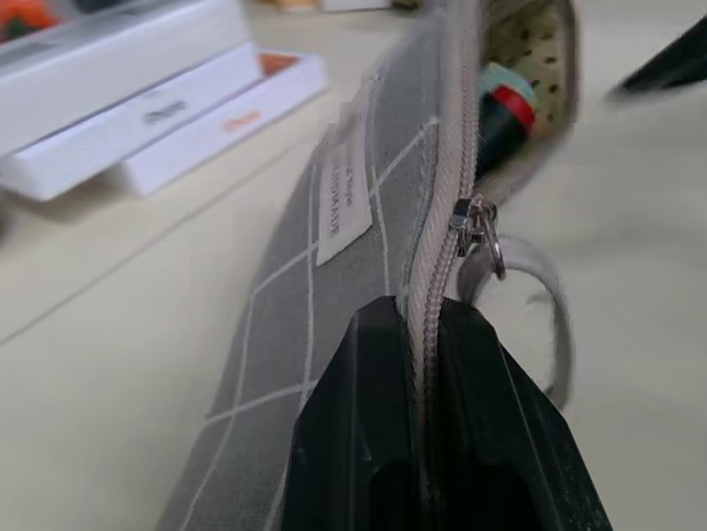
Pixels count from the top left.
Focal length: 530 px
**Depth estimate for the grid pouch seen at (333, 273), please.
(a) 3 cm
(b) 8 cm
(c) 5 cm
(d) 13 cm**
(d) 13 cm

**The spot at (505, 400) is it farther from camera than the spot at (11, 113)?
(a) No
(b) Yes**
(a) No

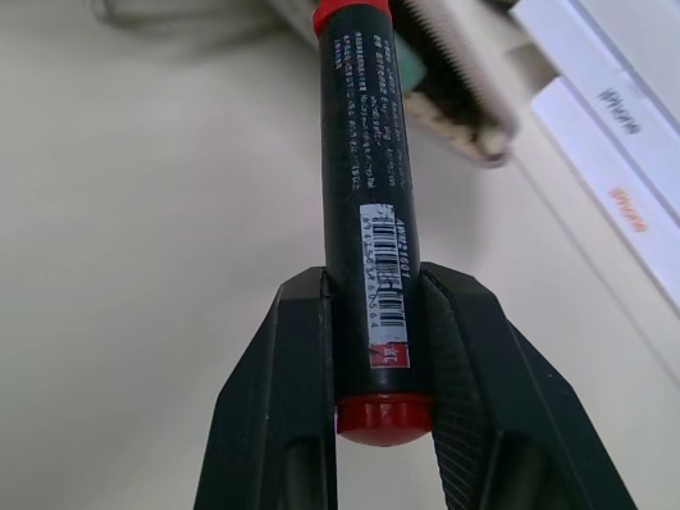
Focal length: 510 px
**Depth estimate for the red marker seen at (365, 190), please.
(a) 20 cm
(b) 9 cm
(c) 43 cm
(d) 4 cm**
(b) 9 cm

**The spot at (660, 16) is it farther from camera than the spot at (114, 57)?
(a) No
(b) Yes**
(b) Yes

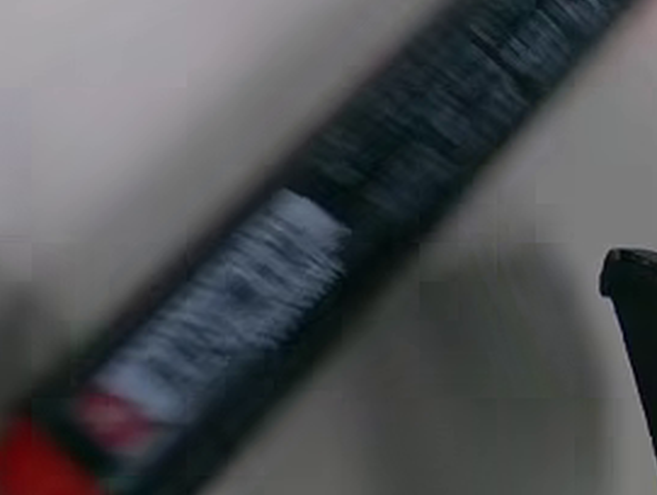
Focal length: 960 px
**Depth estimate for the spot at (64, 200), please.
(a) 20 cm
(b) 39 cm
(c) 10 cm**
(c) 10 cm

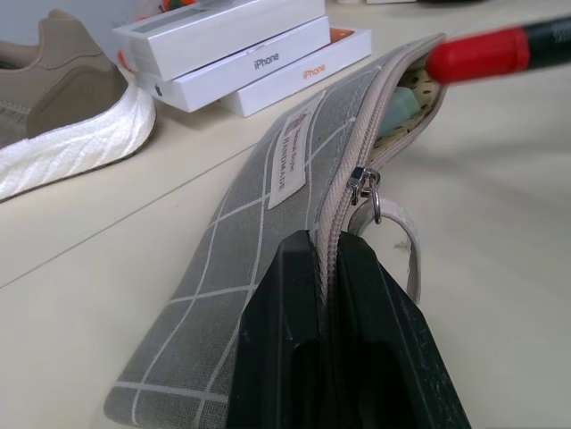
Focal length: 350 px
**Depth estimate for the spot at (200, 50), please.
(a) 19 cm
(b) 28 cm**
(b) 28 cm

